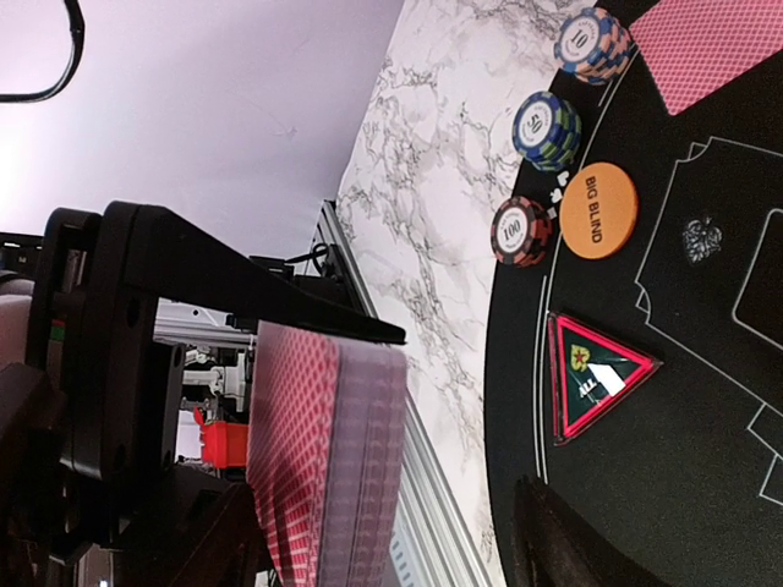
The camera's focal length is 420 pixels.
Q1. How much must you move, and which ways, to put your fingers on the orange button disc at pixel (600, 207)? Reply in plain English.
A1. Roughly 10.7 cm right, 4.3 cm up and 12.3 cm forward.

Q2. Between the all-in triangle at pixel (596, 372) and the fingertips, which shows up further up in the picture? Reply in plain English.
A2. The all-in triangle at pixel (596, 372) is further up in the picture.

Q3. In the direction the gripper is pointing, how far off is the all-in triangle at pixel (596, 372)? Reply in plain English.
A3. 8.1 cm from the fingertips.

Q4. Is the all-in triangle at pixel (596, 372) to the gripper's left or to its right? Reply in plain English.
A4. Looks like right.

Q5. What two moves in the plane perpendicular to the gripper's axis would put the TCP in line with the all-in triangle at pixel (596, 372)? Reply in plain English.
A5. The in-plane displacement from the gripper axis to the all-in triangle at pixel (596, 372) amounts to 10.0 cm right and 2.5 cm down.

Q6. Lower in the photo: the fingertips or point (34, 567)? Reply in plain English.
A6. In the photo, point (34, 567) appears lower than the fingertips.

